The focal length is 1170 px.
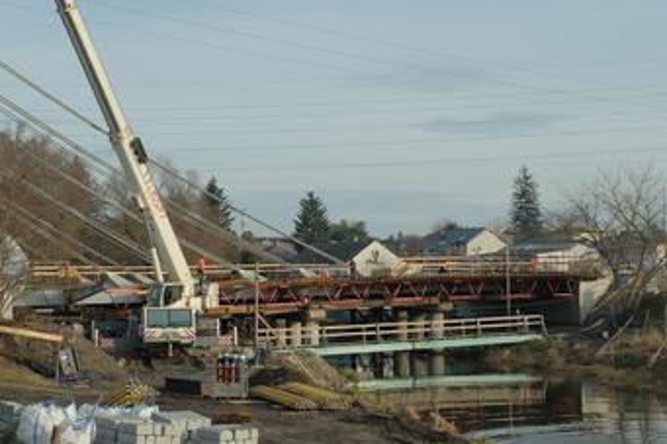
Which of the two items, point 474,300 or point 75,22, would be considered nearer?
point 75,22

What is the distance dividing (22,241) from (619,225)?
37590 mm

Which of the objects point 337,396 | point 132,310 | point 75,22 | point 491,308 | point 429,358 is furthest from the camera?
point 491,308

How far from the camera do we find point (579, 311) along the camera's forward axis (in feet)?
216

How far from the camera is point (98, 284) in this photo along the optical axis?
168 feet

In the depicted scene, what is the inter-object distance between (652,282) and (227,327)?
25275 mm

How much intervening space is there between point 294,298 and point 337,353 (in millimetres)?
4896

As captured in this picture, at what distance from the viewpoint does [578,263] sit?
69.7 metres

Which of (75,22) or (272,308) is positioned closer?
(75,22)

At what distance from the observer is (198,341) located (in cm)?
4478

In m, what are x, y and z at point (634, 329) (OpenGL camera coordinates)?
(14.99, -5.37, -59.36)

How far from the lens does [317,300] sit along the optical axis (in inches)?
2296

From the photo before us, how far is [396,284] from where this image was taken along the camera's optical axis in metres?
60.7

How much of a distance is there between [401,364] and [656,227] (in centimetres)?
1921

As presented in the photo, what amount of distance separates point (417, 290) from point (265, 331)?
12.4 m

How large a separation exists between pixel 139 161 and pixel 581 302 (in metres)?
30.9

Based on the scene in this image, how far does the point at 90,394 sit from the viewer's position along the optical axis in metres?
30.5

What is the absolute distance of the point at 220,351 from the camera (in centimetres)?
4109

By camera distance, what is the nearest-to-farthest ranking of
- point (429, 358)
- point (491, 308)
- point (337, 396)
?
point (337, 396)
point (429, 358)
point (491, 308)

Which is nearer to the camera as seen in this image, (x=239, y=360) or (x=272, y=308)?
(x=239, y=360)

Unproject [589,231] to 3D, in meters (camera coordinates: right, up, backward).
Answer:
(14.38, -0.56, -66.82)

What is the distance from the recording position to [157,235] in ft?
151

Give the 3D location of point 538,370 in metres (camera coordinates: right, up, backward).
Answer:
(9.58, -6.96, -55.45)
